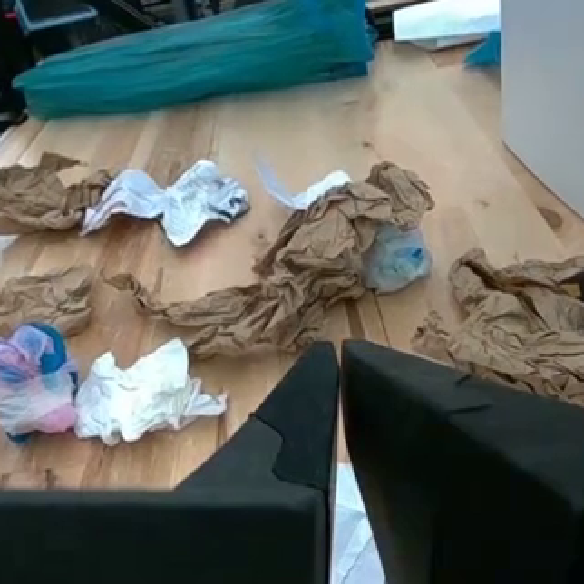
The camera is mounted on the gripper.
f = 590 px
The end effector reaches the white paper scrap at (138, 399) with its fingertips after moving 8 cm to the left, 11 cm down and 15 cm forward.
